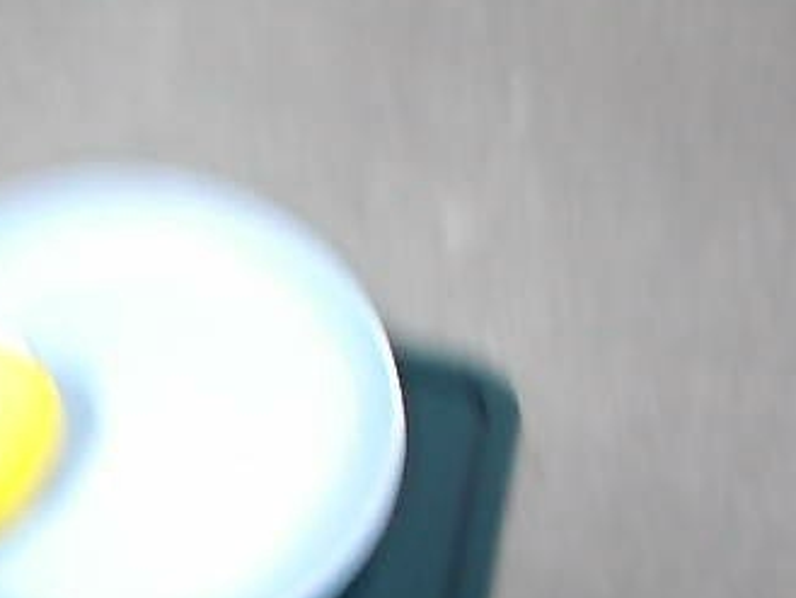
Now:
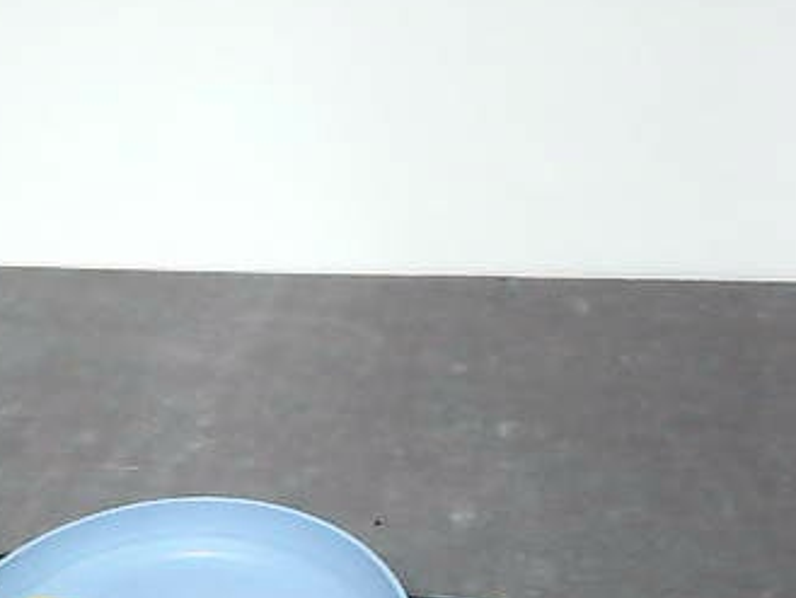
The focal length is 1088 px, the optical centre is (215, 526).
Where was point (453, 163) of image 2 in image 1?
out of view
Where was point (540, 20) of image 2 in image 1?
out of view
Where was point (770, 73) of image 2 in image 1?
out of view
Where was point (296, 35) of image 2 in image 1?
out of view
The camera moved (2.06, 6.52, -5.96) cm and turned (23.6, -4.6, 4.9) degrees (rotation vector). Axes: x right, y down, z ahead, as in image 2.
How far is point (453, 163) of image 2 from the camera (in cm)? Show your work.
Match in image 1: out of view, so can't triangulate
Depth by eye ≈ 70.6 cm
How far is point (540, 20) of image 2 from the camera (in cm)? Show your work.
Match in image 1: out of view, so can't triangulate
Depth by eye ≈ 64.6 cm
